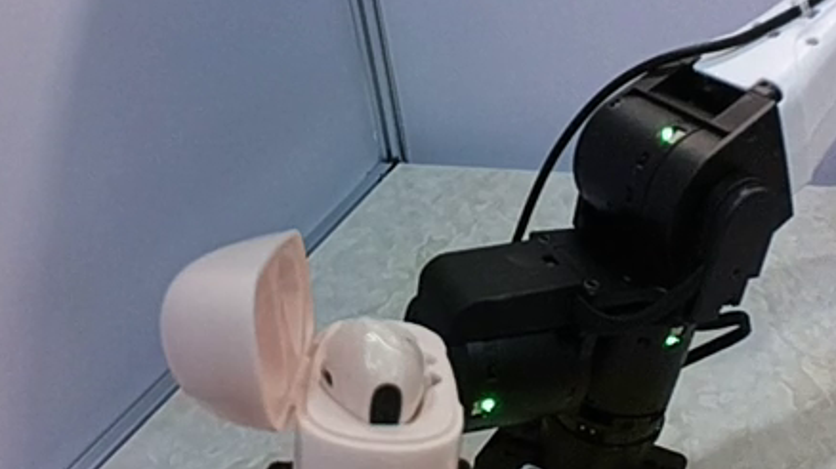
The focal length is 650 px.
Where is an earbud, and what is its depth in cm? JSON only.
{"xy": [373, 372], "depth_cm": 7.2}
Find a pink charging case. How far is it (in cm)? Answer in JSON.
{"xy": [245, 349], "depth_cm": 7.0}
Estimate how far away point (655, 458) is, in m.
0.29
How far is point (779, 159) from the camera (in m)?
0.21
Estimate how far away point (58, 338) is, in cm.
48.3
